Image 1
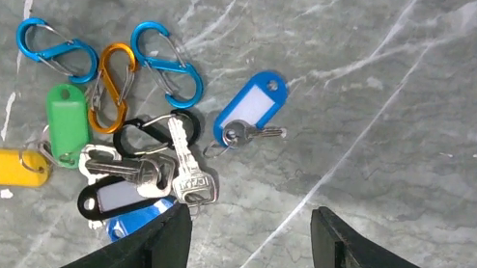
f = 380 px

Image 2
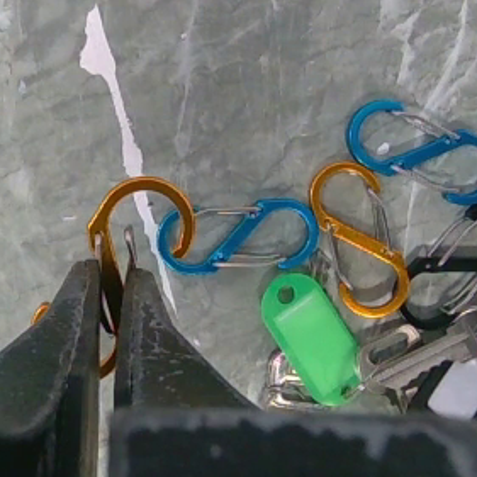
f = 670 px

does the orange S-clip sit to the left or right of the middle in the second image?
right
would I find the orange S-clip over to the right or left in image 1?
left
